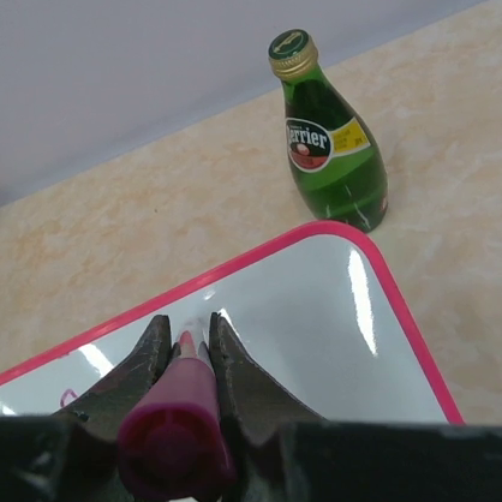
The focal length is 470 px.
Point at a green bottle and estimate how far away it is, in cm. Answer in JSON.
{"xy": [335, 161], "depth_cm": 32.9}
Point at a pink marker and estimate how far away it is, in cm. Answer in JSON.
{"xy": [173, 449], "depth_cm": 6.8}
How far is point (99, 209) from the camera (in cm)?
59.5
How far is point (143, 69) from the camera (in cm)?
53.7
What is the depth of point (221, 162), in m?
0.532
